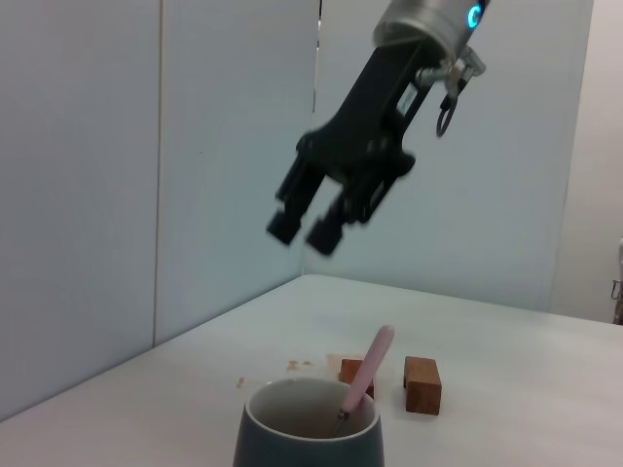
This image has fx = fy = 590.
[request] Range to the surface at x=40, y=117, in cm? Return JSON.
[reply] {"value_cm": 47.4}
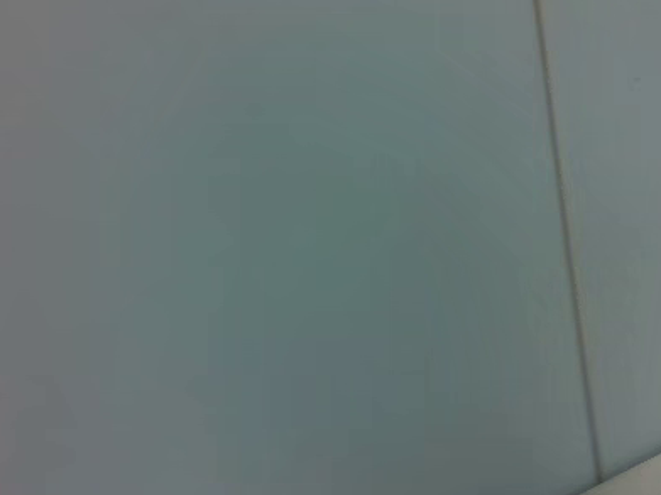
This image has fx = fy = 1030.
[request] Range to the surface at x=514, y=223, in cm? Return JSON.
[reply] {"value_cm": 52.9}
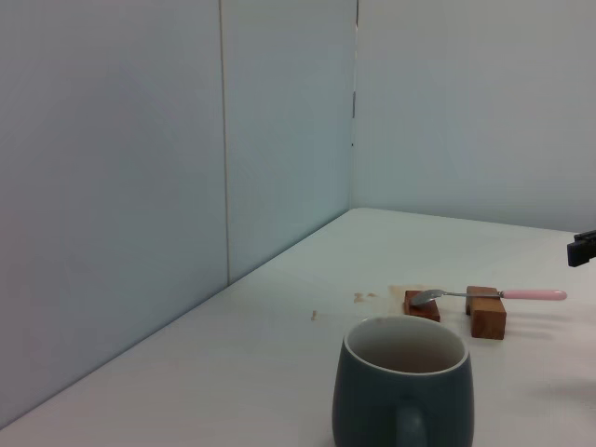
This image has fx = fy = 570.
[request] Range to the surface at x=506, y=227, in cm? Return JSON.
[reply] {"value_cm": 88.9}
